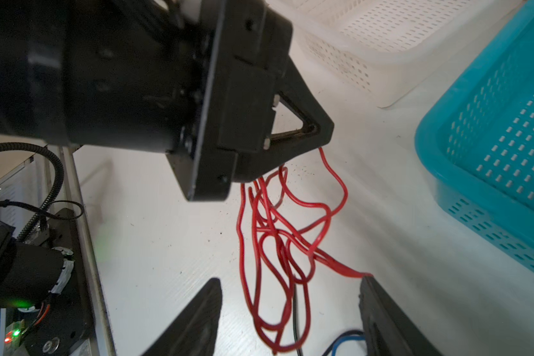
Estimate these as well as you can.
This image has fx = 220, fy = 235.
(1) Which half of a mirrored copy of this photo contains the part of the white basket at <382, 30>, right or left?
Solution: left
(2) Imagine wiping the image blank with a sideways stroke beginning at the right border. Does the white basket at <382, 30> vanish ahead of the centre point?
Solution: yes
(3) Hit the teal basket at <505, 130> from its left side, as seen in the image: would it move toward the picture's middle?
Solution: no
